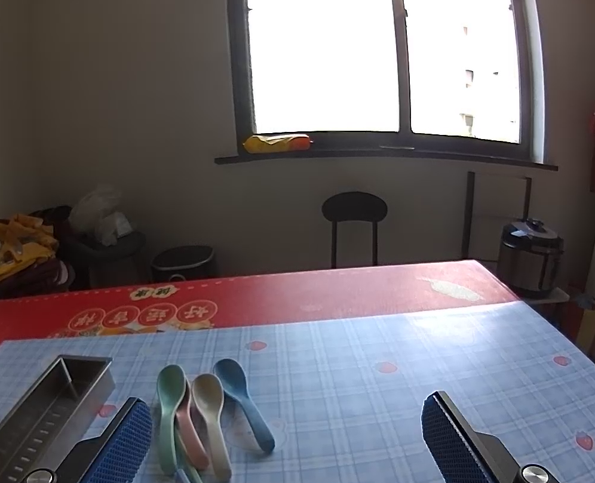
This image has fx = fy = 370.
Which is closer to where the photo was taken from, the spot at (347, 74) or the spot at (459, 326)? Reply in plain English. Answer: The nearer to the camera, of the spot at (347, 74) and the spot at (459, 326), is the spot at (459, 326).
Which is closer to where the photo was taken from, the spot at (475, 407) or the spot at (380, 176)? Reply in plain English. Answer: The nearer to the camera, of the spot at (475, 407) and the spot at (380, 176), is the spot at (475, 407).
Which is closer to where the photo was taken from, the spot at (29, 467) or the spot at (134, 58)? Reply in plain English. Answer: The nearer to the camera, of the spot at (29, 467) and the spot at (134, 58), is the spot at (29, 467).
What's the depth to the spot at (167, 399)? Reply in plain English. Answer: The camera sees the spot at (167, 399) at a depth of 365mm.
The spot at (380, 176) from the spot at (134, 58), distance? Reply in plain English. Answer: The spot at (380, 176) and the spot at (134, 58) are 1081mm apart.
